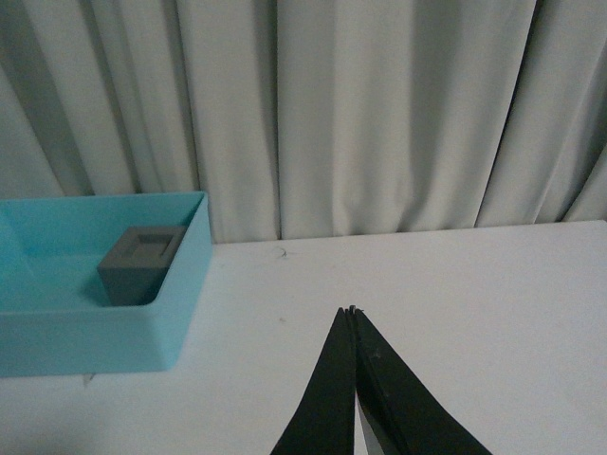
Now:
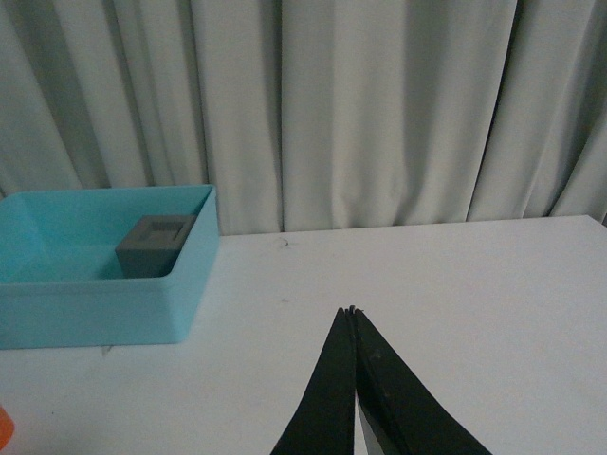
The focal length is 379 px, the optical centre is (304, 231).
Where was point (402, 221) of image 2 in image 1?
[407, 227]
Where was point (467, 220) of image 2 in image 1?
[475, 226]
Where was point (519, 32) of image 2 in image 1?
[539, 25]
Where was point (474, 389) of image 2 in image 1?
[491, 423]
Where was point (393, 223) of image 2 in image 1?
[397, 229]
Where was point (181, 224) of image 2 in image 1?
[170, 236]
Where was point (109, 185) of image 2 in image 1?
[92, 191]
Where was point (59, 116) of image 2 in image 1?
[35, 118]
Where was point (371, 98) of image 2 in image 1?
[375, 97]
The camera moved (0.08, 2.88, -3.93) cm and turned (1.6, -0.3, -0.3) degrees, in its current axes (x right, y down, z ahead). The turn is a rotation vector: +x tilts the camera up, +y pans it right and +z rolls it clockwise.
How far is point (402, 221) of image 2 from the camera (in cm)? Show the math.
Match in image 1: (407, 227)
Lens distortion: small
Without the rotation = (407, 227) rotated by (-1.6, 0.3, 0.3) degrees = (409, 238)
Disparity in y = 238 - 221 = 17 px
Pixels from centre = 238 - 231 = 7 px
Depth = (focal length * move down - pixels from centre * move ahead) / disparity = (379 * 2.88 - 7 * (-3.93)) / 17 = (1091.52 - (-27.51)) / 17 = 1119.03 / 17 = 65.8 cm
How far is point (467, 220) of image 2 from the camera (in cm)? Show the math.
Match in image 1: (475, 226)
Lens distortion: small
Without the rotation = (475, 226) rotated by (-1.6, 0.3, 0.3) degrees = (477, 237)
Disparity in y = 237 - 220 = 17 px
Pixels from centre = 237 - 231 = 6 px
Depth = (focal length * move down - pixels from centre * move ahead) / disparity = (379 * 2.88 - 6 * (-3.93)) / 17 = (1091.52 - (-23.58)) / 17 = 1115.1 / 17 = 65.6 cm
